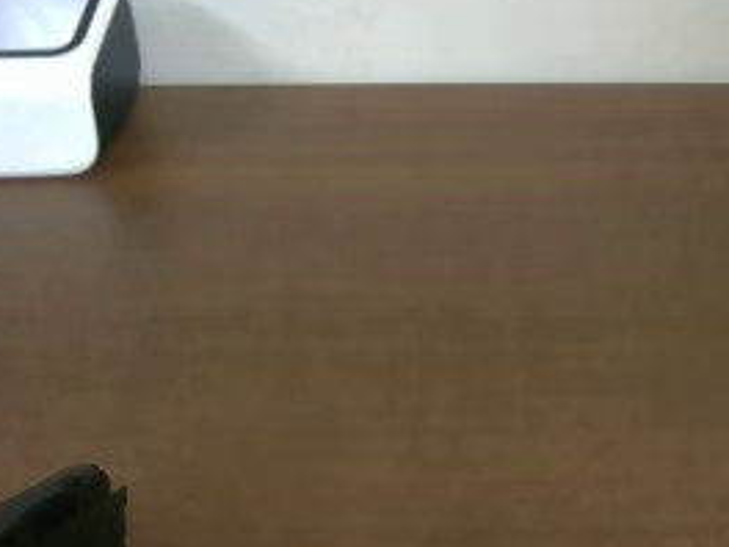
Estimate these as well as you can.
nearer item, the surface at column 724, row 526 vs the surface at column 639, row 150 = surface at column 724, row 526
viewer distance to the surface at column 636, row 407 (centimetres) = 34.7
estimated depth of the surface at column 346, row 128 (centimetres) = 58.0
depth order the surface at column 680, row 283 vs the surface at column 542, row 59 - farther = surface at column 542, row 59
